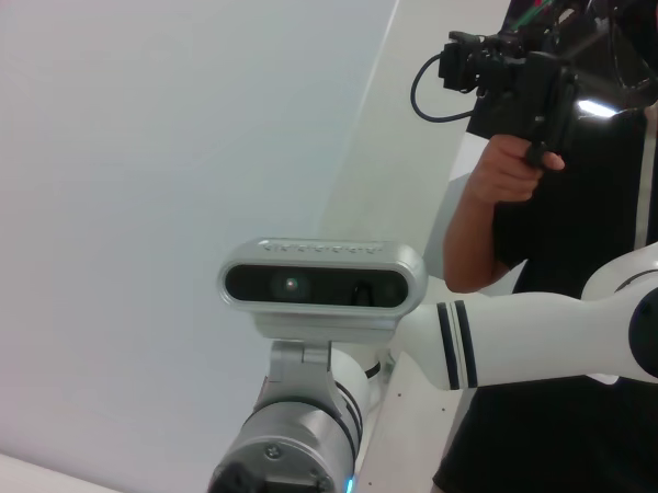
What is the distance between the camera and the surface at (194, 20)? Roughly is fine.
Answer: 0.69 metres
The person at pixel (502, 175) is less than 0.34 metres from camera, true? True or false?
Answer: False
